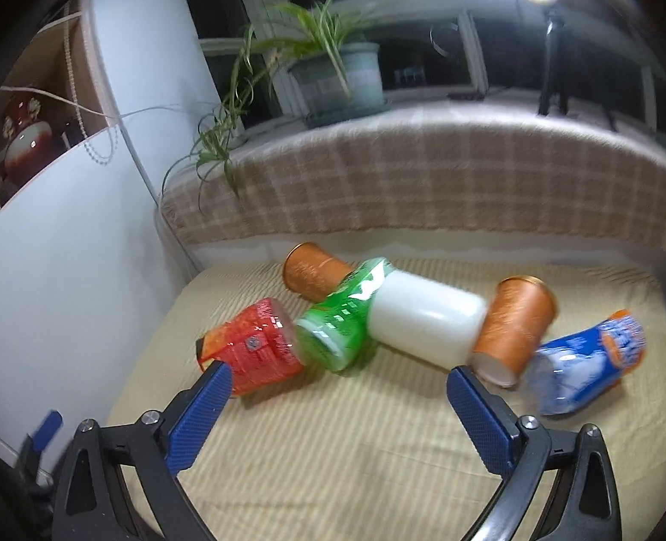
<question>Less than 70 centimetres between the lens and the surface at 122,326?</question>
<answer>Yes.</answer>
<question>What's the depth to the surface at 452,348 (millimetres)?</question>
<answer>Roughly 193 millimetres from the viewpoint.</answer>
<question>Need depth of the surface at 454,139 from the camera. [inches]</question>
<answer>9.0 inches, roughly.</answer>
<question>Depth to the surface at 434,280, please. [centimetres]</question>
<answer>32.4 centimetres or so.</answer>
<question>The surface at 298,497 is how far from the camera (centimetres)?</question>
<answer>About 16.2 centimetres from the camera.</answer>
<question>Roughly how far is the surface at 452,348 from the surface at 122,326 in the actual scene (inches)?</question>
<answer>Roughly 21.9 inches in a straight line.</answer>
